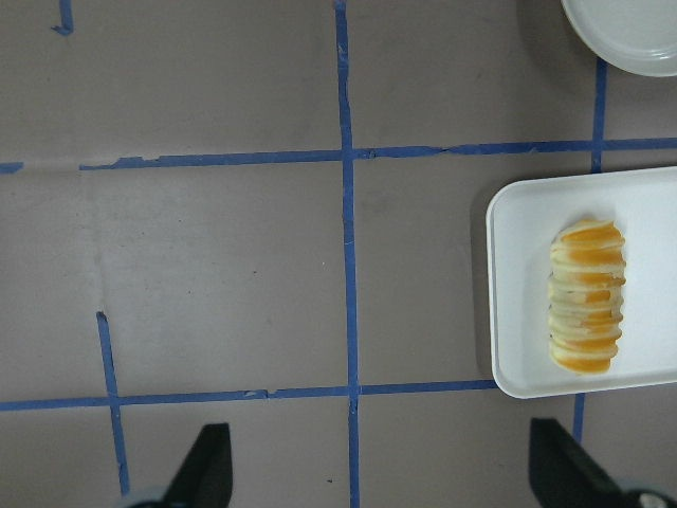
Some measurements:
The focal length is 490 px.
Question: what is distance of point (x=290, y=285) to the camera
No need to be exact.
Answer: 49 cm

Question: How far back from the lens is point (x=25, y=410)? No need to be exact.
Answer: 50 cm

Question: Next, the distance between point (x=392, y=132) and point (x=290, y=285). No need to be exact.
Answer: 18 cm

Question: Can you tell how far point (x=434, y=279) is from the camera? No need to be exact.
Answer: 49 cm

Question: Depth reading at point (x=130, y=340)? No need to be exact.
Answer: 49 cm

